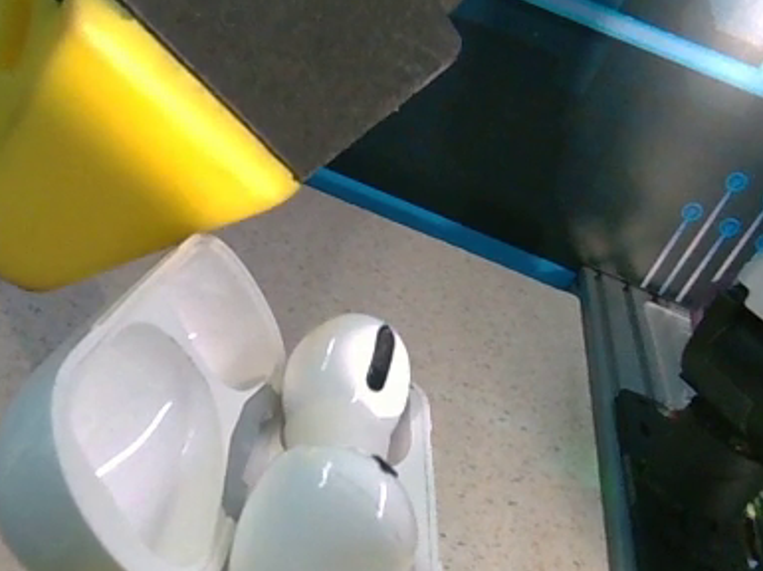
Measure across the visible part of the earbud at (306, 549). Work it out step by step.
Physical size ~ 1.5 cm
Edge pixels: (234, 535), (411, 570)
Apparent size = sqrt((411 - 234)**2 + (570 - 535)**2) = 180 px
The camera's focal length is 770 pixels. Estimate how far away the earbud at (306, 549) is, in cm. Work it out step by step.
Depth = focal length * physical size / apparent size = 770 * 1.5 / 180 = 6.4 cm
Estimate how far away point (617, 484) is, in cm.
48.5
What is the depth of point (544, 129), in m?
0.695
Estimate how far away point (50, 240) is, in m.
0.094
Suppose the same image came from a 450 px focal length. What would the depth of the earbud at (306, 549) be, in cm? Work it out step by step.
Depth = focal length * physical size / apparent size = 450 * 1.5 / 180 = 3.8 cm
